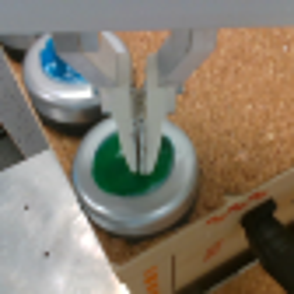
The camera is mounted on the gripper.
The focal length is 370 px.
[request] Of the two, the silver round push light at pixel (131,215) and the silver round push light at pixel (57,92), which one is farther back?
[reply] The silver round push light at pixel (57,92)
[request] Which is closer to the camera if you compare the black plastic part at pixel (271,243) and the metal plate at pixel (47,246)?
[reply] The black plastic part
